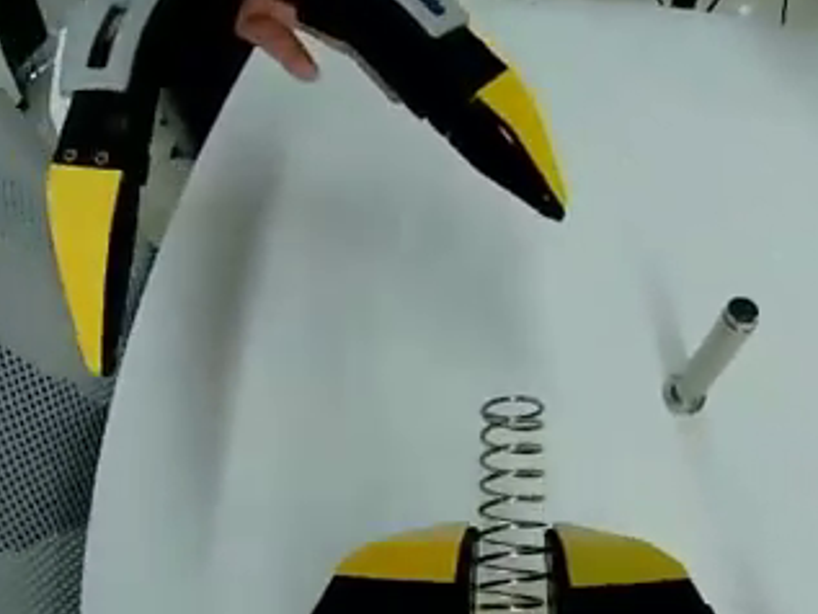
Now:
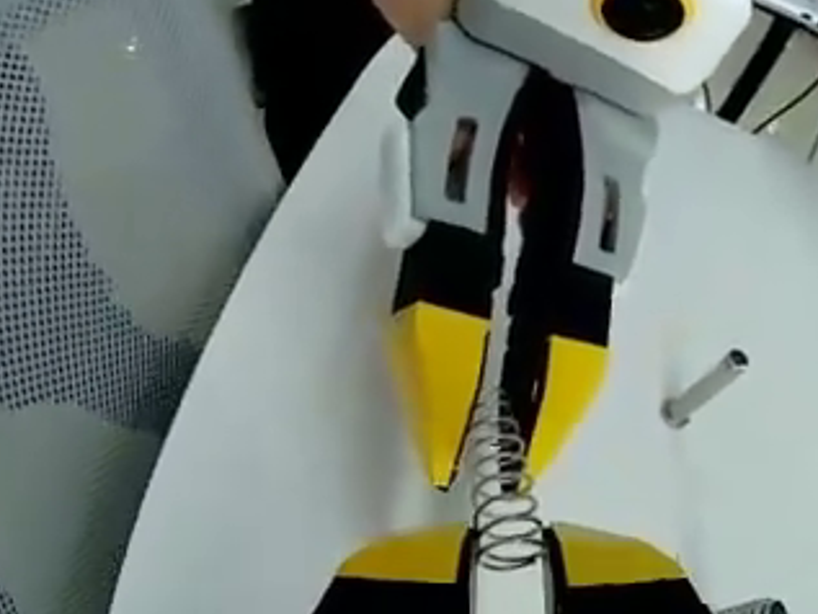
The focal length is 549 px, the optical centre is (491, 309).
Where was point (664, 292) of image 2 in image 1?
[640, 226]
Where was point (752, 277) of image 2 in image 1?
[750, 172]
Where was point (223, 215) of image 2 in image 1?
hidden
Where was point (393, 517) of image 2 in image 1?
out of view
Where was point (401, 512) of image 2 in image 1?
out of view
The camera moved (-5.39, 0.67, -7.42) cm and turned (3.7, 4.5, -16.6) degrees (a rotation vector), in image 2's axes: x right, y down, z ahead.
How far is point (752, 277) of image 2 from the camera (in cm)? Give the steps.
In image 1: (750, 172)
Lens distortion: too large to triangulate
Estimated depth ≈ 40.3 cm
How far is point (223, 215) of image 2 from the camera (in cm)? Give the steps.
In image 1: hidden, so can't triangulate
Estimated depth ≈ 24.7 cm
